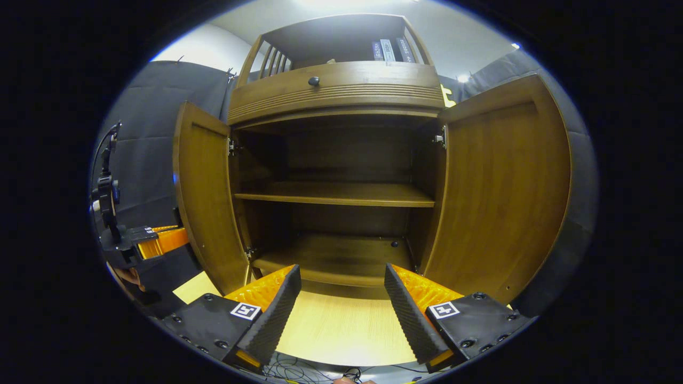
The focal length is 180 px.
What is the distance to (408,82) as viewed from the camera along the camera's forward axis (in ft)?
0.798

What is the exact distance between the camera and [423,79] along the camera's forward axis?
23.2 cm

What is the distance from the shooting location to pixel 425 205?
1.053 ft

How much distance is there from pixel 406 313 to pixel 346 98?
35.6 centimetres

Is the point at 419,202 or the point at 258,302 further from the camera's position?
the point at 419,202

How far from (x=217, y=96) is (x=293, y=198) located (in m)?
0.958

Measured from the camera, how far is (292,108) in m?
0.301

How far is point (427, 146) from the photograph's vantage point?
1.237 feet

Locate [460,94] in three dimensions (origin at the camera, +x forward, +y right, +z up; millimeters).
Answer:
(746, 799, 787)

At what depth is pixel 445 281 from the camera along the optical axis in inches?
9.30

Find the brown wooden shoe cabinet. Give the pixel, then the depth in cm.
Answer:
[335,90], 27.4 cm

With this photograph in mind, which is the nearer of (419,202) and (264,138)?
(419,202)

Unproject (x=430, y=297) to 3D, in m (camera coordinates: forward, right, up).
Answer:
(0.079, 0.055, -0.072)

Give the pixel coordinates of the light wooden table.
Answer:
(341, 330)

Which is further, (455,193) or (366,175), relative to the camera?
(366,175)

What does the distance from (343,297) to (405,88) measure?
60.1cm

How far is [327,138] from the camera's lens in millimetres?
629

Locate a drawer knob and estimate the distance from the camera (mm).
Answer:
(314,81), 264 mm

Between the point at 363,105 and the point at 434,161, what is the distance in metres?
0.203

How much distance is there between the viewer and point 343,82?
266mm
